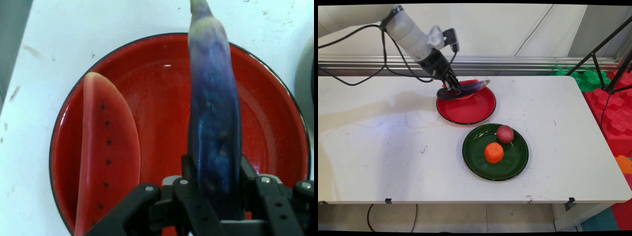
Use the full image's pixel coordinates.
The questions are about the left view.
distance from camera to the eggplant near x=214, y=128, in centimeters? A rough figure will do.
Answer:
It's about 16 centimeters away.
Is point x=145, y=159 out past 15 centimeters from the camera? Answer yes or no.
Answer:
Yes
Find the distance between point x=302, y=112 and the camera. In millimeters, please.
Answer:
It's 316 millimeters away.
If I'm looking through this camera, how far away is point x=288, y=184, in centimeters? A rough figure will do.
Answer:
It's about 28 centimeters away.
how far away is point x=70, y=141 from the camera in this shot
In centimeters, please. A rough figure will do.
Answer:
Around 31 centimeters.
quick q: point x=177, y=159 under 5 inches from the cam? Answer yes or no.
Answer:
No
